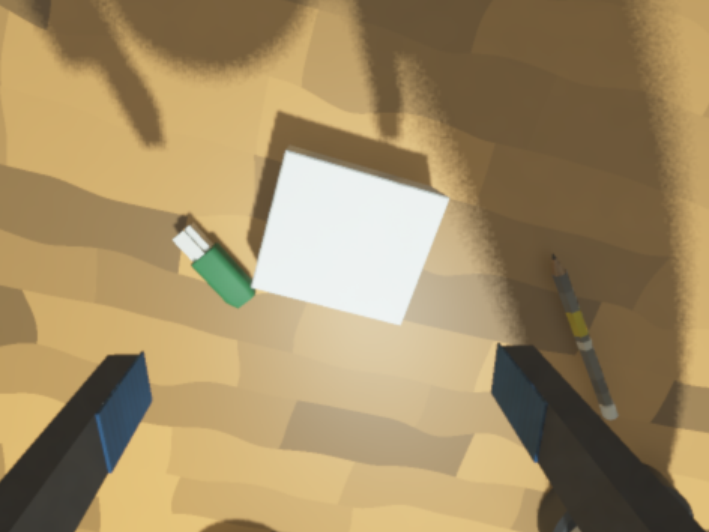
Is the box at (347,236) less than 7.8 centimetres out from the lens? (Y/N)
N
Is the plug at (215,266) less than 15 centimetres out from the lens? (Y/N)
N
Is the pencil at (583,338) less than 10 centimetres out from the lens? (Y/N)
N
Is pixel (137,223) less than 40 centimetres out from the lens? (Y/N)
Y
Is pixel (92,202) less than 9 centimetres out from the lens? (Y/N)
N
Is pixel (193,199) less than 10 centimetres out from the lens? (Y/N)
N
